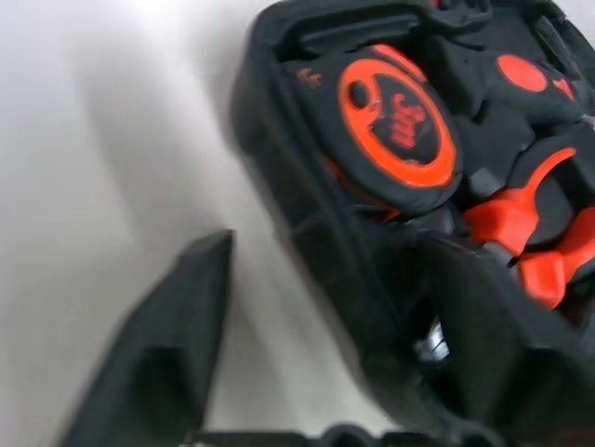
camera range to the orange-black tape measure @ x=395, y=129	10.8cm
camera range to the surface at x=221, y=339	9.2cm
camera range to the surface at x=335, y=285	9.8cm
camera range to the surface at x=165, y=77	11.1cm
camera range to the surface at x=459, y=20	14.9cm
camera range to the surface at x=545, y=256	12.5cm
